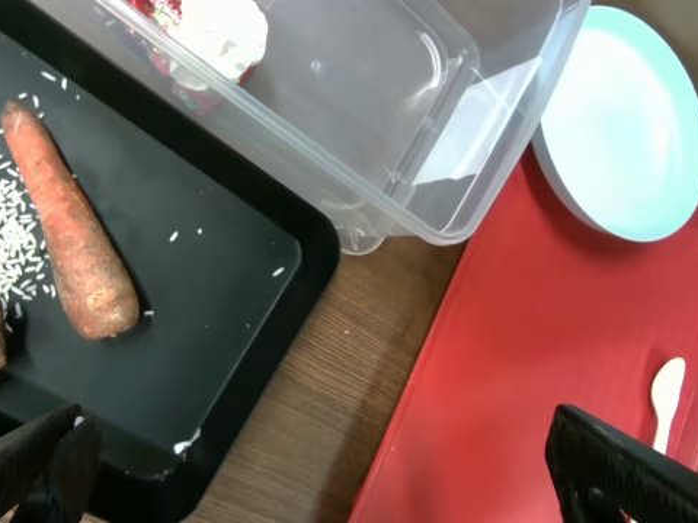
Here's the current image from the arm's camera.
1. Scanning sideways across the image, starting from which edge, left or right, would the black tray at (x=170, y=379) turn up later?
right
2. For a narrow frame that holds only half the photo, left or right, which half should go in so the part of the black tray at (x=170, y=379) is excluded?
right
